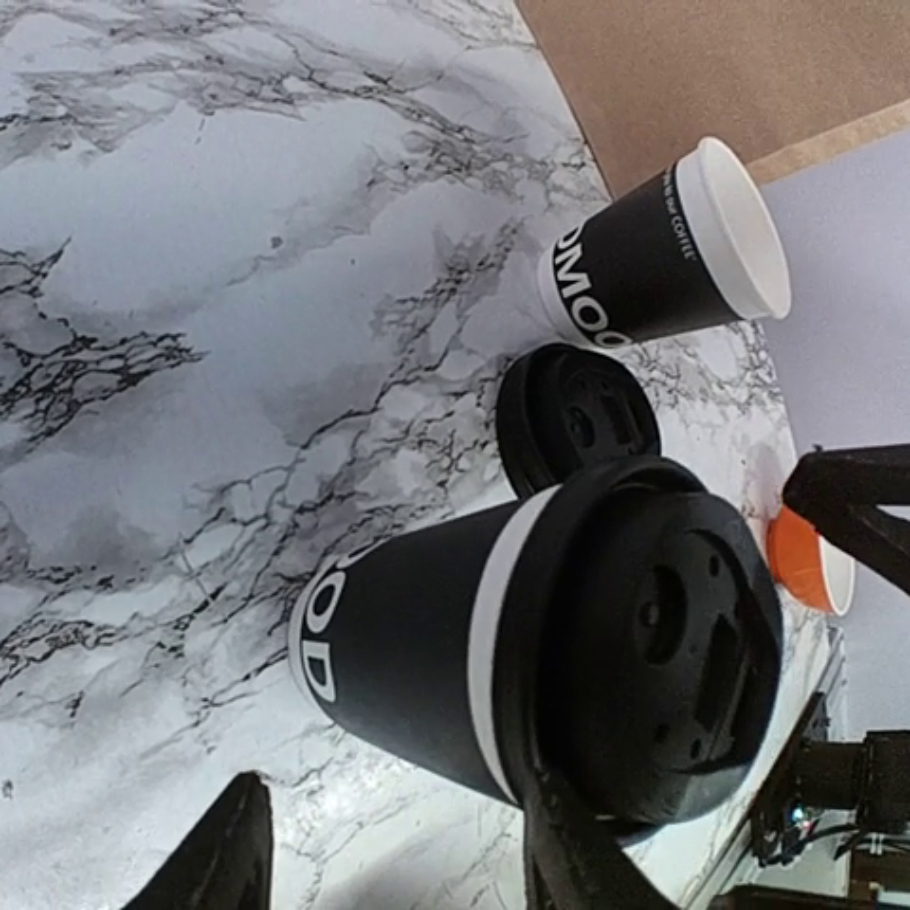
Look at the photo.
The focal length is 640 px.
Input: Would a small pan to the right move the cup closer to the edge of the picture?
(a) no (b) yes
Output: a
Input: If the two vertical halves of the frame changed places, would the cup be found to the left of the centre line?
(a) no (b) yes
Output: b
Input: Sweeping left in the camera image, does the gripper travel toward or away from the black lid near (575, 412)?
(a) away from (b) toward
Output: a
